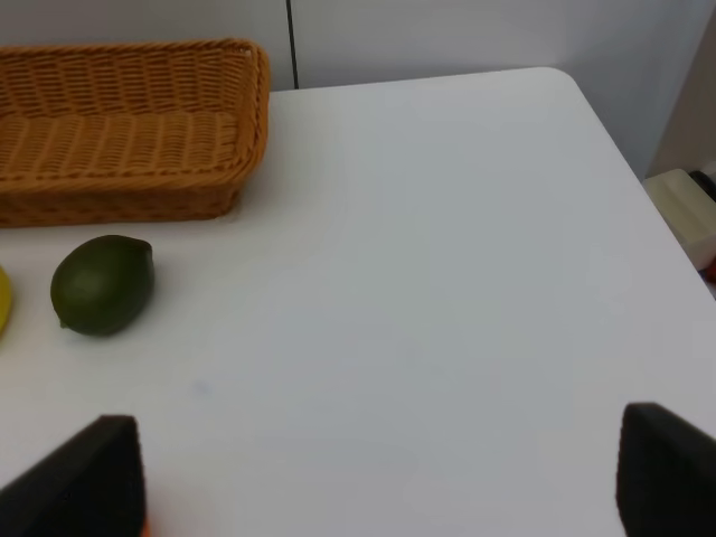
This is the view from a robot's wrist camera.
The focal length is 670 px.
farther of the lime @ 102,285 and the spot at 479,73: the spot at 479,73
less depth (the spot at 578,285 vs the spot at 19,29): the spot at 578,285
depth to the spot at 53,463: 0.098 meters
